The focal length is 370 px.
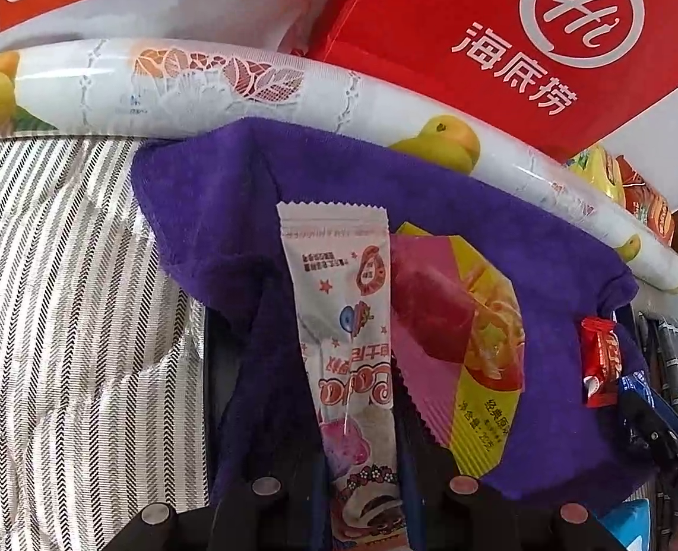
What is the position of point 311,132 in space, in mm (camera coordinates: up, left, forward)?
(67, 13, 161)

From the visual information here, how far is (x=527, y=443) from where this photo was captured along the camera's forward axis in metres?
0.18

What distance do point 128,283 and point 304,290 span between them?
0.304 feet

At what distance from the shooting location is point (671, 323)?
0.30 m

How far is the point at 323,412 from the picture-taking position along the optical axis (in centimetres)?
9.0

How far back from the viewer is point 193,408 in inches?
5.08

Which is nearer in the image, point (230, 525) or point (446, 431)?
point (230, 525)

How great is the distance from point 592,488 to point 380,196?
240 mm

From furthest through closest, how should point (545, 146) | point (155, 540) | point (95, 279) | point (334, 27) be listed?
point (545, 146), point (334, 27), point (95, 279), point (155, 540)

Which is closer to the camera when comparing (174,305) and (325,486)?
(325,486)

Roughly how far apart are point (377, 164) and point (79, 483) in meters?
0.20

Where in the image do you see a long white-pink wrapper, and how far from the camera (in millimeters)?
(345, 351), 93 millimeters

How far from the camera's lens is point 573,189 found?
22.1 centimetres

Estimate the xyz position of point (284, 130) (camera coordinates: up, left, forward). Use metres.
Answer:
(0.066, 0.025, 0.156)

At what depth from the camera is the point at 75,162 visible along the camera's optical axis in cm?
14.7

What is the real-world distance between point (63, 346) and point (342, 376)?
11.7 cm

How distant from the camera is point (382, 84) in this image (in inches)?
6.49

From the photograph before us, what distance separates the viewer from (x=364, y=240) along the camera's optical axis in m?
0.10

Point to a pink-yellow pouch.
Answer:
(464, 339)
